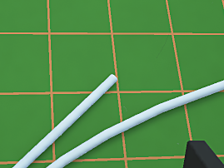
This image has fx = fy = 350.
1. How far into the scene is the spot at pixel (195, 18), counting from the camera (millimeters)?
304 mm
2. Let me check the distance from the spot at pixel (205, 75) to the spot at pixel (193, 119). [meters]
0.039 m
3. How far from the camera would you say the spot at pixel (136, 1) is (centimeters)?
29.9 cm
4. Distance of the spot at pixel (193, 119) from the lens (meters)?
0.268 m
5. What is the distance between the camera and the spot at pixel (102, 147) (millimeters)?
244 mm
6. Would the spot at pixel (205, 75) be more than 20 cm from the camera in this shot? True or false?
true
